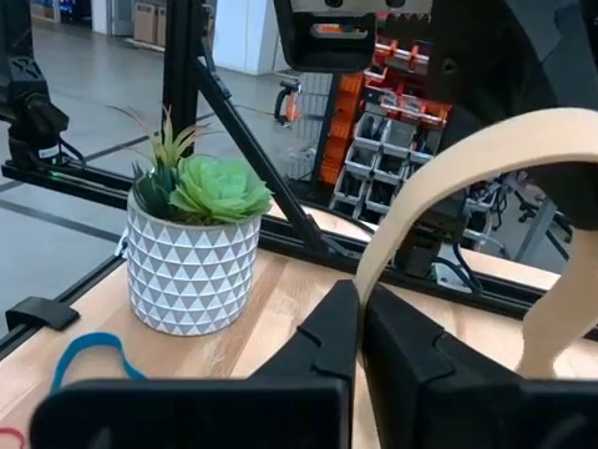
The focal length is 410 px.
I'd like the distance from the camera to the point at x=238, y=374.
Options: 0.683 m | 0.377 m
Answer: 0.377 m
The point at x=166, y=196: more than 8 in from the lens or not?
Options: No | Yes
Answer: Yes
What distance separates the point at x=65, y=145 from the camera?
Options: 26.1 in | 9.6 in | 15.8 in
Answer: 26.1 in
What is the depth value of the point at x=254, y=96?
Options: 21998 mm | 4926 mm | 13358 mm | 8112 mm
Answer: 4926 mm
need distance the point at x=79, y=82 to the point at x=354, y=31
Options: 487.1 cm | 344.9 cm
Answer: 487.1 cm
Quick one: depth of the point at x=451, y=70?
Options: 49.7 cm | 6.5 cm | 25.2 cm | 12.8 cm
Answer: 12.8 cm
